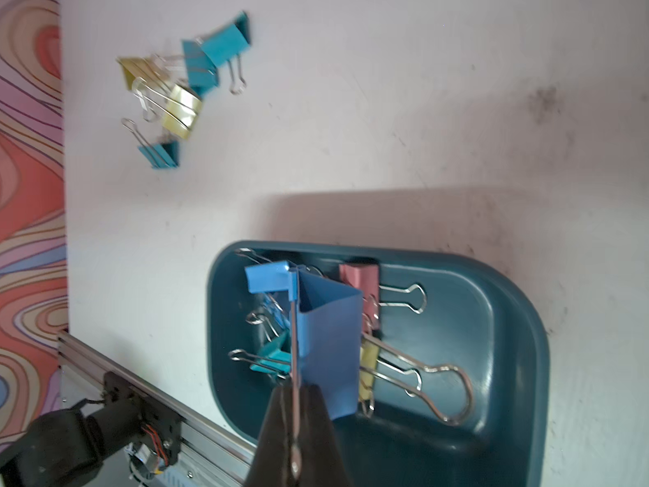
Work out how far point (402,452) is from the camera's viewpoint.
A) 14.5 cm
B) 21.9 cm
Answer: B
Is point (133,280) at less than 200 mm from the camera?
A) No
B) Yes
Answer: A
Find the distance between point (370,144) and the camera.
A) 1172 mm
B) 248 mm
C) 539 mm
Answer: B
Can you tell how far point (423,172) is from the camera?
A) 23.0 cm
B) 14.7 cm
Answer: A
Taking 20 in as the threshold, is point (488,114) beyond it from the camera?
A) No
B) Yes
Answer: A
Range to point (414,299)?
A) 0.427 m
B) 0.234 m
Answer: B
